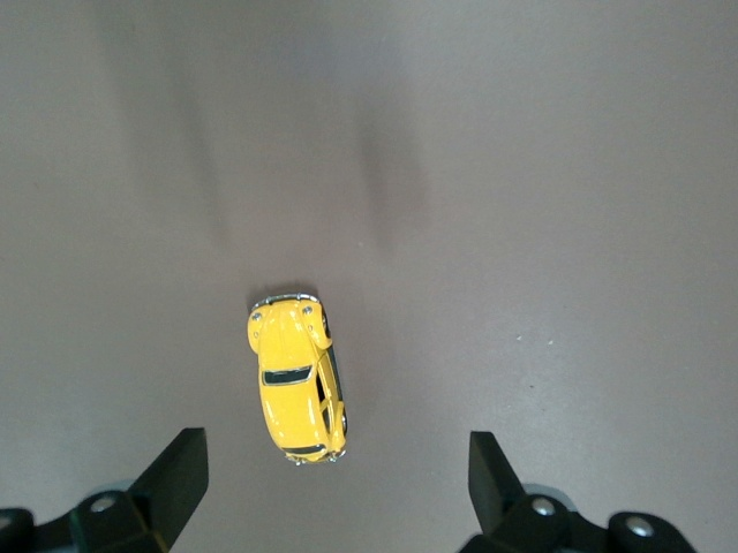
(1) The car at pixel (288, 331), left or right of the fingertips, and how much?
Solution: left: 3.6cm
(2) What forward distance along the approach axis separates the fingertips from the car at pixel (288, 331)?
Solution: 9.7cm
